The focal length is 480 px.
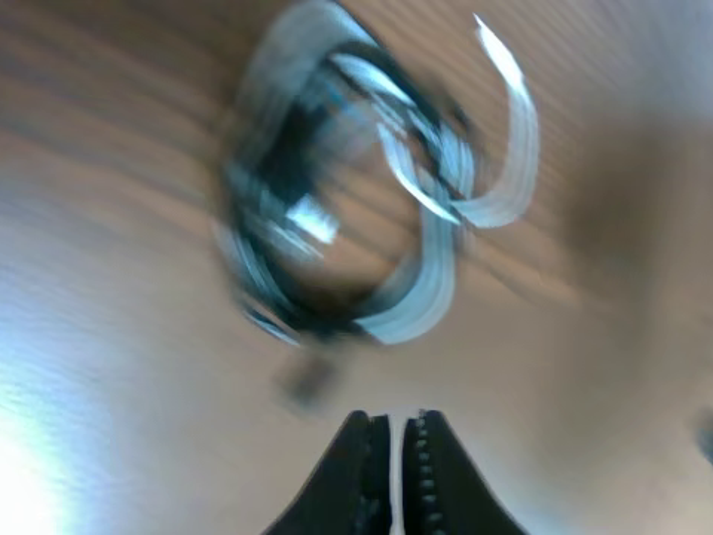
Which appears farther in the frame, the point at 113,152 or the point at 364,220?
the point at 364,220

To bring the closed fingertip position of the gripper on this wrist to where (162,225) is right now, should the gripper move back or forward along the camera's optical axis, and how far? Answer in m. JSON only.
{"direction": "forward", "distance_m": 0.076}

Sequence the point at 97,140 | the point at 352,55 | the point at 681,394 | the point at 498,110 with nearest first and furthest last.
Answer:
the point at 97,140 < the point at 352,55 < the point at 498,110 < the point at 681,394

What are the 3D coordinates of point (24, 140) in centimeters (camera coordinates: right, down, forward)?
(-9.2, -3.6, 14.2)

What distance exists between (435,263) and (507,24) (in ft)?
0.44

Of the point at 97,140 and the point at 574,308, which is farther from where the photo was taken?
the point at 574,308

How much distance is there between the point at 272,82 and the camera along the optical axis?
18.1 centimetres

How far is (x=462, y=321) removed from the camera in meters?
0.29

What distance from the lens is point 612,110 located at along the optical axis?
0.34 meters

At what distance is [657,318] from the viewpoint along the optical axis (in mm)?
525

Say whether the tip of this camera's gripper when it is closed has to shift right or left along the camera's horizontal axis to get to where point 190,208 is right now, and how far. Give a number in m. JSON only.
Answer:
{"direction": "left", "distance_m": 0.065}

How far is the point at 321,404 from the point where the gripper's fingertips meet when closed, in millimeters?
148

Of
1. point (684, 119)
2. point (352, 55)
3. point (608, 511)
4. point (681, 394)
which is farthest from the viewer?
point (681, 394)

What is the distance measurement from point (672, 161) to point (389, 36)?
372 mm

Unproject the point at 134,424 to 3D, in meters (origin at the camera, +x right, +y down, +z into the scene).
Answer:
(-0.080, 0.057, 0.183)

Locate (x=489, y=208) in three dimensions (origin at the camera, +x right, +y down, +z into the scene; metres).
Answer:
(0.079, -0.035, 0.280)

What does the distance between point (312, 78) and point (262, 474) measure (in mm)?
175

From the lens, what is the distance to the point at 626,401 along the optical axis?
53.0 cm

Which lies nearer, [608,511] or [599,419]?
[599,419]

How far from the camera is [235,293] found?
0.637ft

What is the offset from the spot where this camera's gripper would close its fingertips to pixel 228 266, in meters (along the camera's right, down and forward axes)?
(-0.056, -0.034, 0.094)

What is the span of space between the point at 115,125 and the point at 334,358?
0.14 meters

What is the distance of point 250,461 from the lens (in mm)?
219

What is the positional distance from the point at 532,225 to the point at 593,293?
0.437 ft

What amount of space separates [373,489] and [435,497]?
1.5 cm

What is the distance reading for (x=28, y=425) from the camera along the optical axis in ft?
0.53

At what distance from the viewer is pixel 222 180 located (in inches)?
7.06
